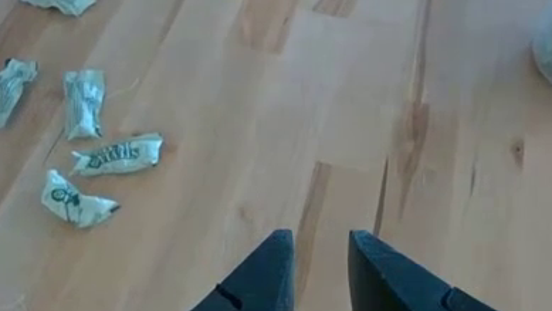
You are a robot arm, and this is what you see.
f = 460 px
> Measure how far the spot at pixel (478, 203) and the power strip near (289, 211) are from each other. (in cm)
No power strip in view.
> Where in the image can you see any loose sachets?
(98, 158)
